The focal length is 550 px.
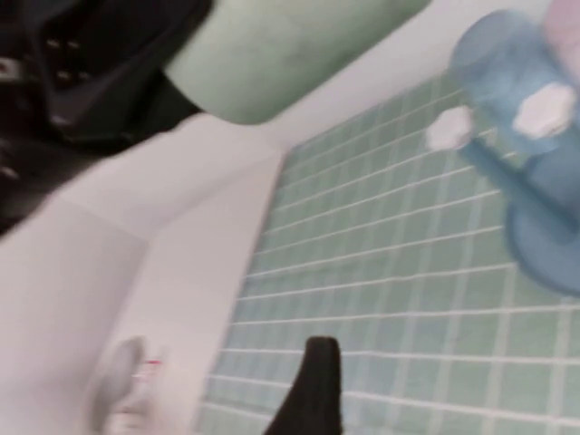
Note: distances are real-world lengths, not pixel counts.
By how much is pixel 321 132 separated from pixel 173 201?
21.82 inches

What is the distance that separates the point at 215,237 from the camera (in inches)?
40.14

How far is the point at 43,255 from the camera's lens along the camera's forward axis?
1.36 meters

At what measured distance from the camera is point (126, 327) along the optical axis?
47.78 inches

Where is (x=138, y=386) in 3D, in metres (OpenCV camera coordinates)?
(-0.262, 0.294, 0.999)

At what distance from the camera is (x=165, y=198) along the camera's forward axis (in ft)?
4.32

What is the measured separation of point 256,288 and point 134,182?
0.62 m

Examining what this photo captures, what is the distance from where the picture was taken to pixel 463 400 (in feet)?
1.39

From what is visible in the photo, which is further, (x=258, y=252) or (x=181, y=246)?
(x=181, y=246)

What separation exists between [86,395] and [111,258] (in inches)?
14.25

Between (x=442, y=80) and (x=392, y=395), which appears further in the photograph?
(x=442, y=80)

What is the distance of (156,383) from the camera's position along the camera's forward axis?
93.7cm

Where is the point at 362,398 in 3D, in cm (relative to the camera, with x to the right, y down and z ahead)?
(7.4, 16.1, 51.0)

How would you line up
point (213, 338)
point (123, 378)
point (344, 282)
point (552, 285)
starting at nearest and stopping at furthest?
1. point (552, 285)
2. point (344, 282)
3. point (213, 338)
4. point (123, 378)

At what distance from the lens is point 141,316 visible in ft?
3.81

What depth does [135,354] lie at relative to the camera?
1.09 meters

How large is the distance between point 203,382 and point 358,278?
0.33m

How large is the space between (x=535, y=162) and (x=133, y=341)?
88.6 cm

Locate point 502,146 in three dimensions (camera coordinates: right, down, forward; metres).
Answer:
(0.207, -0.074, 0.519)

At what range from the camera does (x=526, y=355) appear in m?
0.40

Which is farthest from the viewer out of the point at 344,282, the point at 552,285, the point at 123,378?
the point at 123,378

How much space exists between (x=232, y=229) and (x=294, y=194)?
0.608 feet

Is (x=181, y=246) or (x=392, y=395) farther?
(x=181, y=246)
